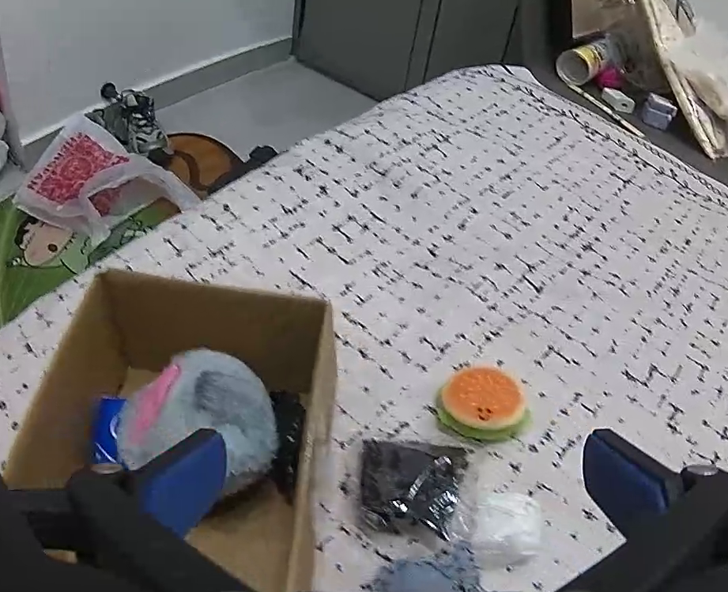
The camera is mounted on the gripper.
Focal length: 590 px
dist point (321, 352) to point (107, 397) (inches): 5.7
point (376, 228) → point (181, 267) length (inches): 6.8
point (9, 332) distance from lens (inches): 15.2
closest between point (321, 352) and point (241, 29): point (321, 352)
